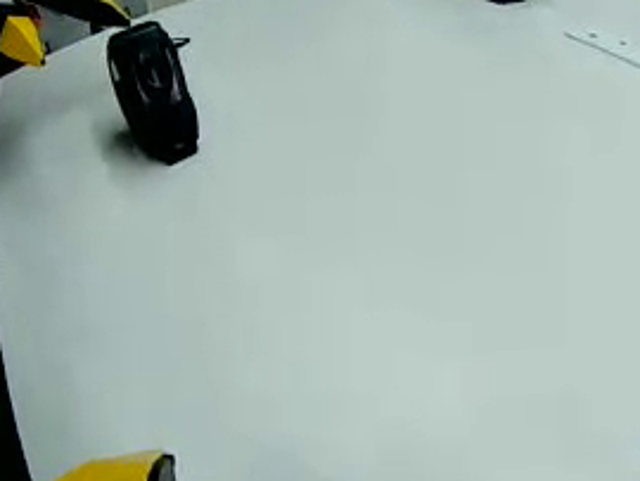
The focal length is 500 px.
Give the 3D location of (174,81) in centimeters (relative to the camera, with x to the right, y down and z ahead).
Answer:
(-10.3, -10.7, 32.5)

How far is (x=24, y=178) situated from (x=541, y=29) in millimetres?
550

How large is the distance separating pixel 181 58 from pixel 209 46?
37 millimetres

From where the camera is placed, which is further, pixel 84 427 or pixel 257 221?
pixel 257 221

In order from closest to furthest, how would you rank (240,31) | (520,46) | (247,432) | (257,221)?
(247,432) → (257,221) → (520,46) → (240,31)

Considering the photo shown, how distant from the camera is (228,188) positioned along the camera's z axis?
31.5 centimetres

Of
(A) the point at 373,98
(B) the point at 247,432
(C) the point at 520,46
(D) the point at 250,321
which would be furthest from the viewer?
(C) the point at 520,46

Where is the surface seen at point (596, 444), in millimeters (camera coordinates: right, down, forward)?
(107, 83, 167)

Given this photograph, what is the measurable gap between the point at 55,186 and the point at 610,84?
484 millimetres

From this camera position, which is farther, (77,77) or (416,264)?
(77,77)

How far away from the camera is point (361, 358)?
0.21 metres

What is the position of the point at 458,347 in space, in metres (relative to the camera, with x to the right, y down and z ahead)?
(0.060, 0.048, 0.212)

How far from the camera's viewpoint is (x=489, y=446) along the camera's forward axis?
176 mm

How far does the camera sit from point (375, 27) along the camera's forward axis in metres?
0.52

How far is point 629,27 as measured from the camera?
52.1 centimetres

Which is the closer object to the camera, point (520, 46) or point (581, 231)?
point (581, 231)

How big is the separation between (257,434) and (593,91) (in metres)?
0.39

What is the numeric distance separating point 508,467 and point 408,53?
39.3 cm

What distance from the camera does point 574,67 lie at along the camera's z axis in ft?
1.38

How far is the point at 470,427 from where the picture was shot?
0.602 feet

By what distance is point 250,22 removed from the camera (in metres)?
0.57

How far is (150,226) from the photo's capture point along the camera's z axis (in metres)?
0.29

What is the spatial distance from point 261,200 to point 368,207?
0.07 metres
